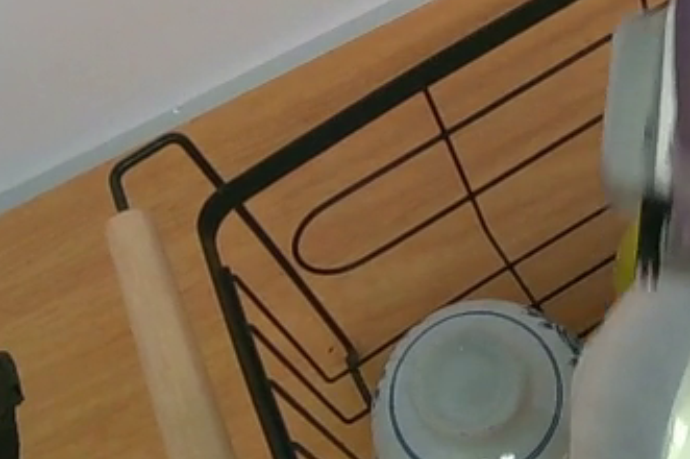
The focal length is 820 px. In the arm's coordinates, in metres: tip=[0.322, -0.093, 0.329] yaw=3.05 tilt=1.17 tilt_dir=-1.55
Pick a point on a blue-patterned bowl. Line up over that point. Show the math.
Blue-patterned bowl: pixel (467, 428)
Where the gripper would land: below the image
Offset right in the image ≈ -0.041 m
Offset up in the image ≈ 0.086 m
Image right, in the arm's axes = (cos(yaw), sin(yaw)) = (cos(3.05), sin(3.05)) = (-0.996, 0.091)
Image up, in the arm's axes = (-sin(yaw), cos(yaw)) = (-0.091, -0.996)
Move = offset right × image right + offset up × image up = -0.041 × (-0.996, 0.091) + 0.086 × (-0.091, -0.996) = (0.033, -0.089) m
Goal = tip + move = (0.322, -0.093) + (0.033, -0.089) = (0.355, -0.182) m
Length of the move = √(0.033² + (-0.089)²) = 0.095 m
Lined up already (within 0.02 m)? 0.095 ≥ 0.02, so no
